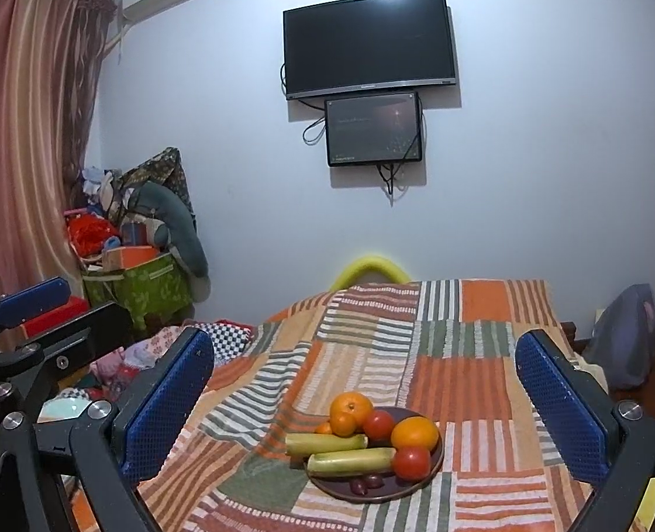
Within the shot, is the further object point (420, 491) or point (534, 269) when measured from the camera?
point (534, 269)

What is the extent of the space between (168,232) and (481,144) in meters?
1.516

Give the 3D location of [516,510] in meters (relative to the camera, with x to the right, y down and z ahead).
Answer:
(0.206, 0.291, 0.305)

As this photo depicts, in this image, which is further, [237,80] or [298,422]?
[237,80]

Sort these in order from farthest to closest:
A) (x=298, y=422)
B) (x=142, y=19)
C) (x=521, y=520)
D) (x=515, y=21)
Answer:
(x=142, y=19)
(x=515, y=21)
(x=298, y=422)
(x=521, y=520)

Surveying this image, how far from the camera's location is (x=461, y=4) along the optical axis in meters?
1.180

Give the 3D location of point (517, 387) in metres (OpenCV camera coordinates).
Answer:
(0.322, 0.220, 0.541)

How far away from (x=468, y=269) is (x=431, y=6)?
1161 mm

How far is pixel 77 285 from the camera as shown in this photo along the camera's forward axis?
5.022 feet

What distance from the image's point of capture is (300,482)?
424mm

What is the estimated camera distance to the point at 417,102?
4.265 feet

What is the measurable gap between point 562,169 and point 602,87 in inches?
17.75

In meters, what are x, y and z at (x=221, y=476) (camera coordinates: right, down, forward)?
(-0.153, 0.296, 0.431)

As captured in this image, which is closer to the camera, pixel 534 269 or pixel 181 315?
pixel 534 269

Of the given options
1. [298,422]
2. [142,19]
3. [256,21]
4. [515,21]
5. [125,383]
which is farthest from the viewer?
[142,19]

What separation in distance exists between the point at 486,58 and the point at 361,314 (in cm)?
121.3

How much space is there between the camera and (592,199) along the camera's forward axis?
4.113 feet

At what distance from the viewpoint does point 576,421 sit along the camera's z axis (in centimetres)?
6.9

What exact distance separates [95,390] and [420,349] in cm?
96.1

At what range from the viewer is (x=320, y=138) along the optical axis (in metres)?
1.526

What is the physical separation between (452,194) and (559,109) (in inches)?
24.60

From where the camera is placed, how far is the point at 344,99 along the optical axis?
4.510 feet

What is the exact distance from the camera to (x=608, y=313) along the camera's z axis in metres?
1.222
